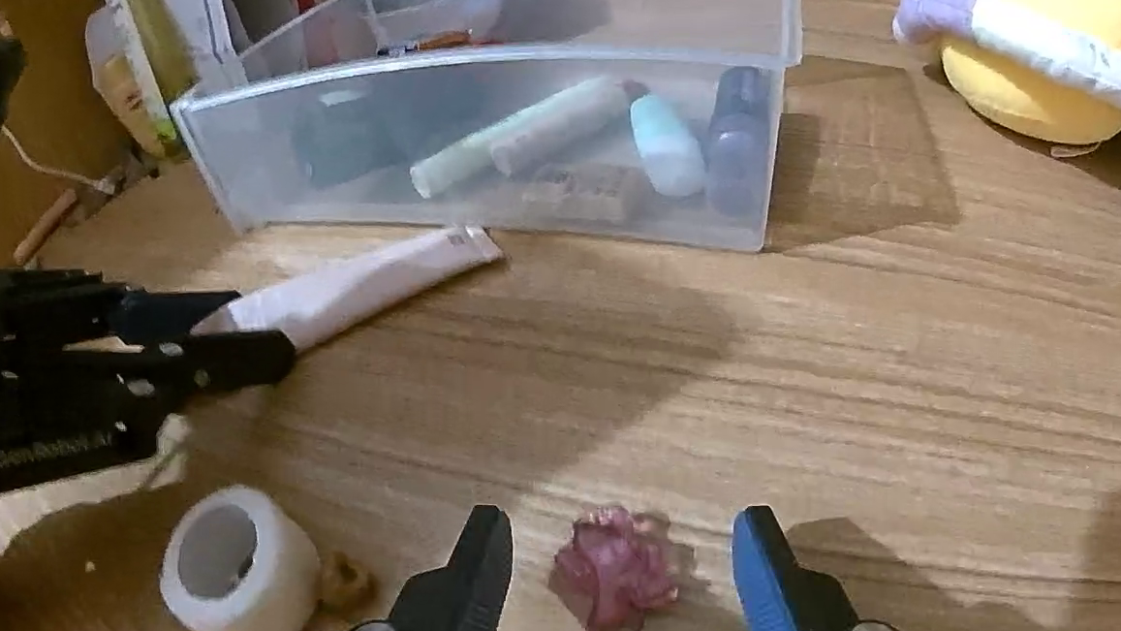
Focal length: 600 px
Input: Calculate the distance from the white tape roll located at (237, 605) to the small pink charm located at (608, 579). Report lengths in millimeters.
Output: 86
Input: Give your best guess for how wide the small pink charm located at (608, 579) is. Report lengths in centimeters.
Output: 2.9
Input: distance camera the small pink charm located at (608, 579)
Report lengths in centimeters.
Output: 13.1
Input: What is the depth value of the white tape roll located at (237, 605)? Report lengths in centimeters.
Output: 10.5
